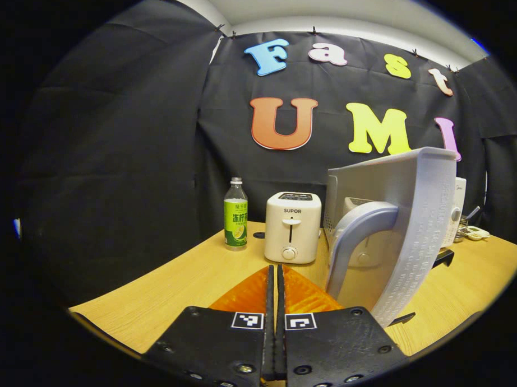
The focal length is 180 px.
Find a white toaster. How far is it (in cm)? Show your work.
Position in the image: (292, 206)
Edge pixels: (266, 226), (319, 229)
Apparent span = sqrt((319 - 266)^2 + (229 - 226)^2) = 53 px
True span ≈ 11.0 cm
Distance = focal length * true span / apparent span = 180 * 11.0 / 53 = 37.4 cm
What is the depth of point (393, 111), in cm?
68.3
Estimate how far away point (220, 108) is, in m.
0.740
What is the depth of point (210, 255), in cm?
36.9
